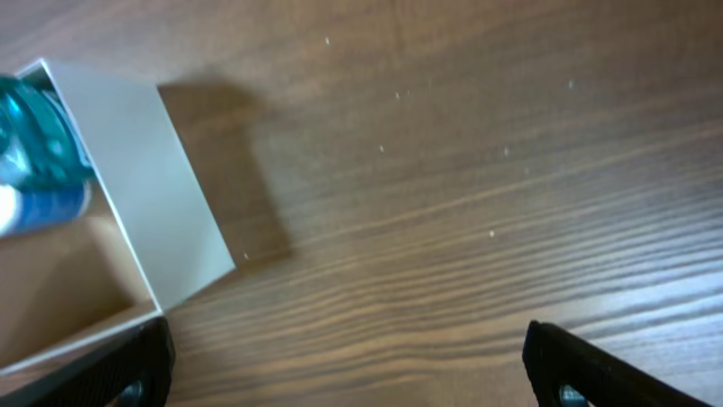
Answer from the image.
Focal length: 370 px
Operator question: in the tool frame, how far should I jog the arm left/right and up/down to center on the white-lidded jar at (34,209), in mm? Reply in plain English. The alignment correction needed for the white-lidded jar at (34,209) in the gripper frame is 274 millimetres left and 61 millimetres down.
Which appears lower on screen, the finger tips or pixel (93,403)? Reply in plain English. Pixel (93,403) is lower in the photo.
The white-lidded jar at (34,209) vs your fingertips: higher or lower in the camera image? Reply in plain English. In the camera image, the white-lidded jar at (34,209) appears higher than the fingertips.
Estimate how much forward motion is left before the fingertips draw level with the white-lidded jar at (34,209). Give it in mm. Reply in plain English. The approach depth from the fingertips to the white-lidded jar at (34,209) is about 201 millimetres.
